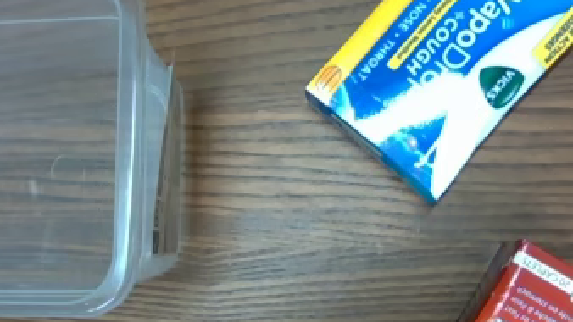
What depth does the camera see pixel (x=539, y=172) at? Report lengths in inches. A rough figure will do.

Around 11 in.

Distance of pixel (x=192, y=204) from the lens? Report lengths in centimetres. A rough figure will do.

Around 29 cm.

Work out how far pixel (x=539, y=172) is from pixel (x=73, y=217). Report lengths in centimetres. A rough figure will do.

Around 25 cm.

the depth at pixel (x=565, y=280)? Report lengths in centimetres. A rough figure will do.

Around 24 cm.

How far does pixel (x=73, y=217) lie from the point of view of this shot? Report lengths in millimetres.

Around 299 mm.

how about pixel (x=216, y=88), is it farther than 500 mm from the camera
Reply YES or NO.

NO.

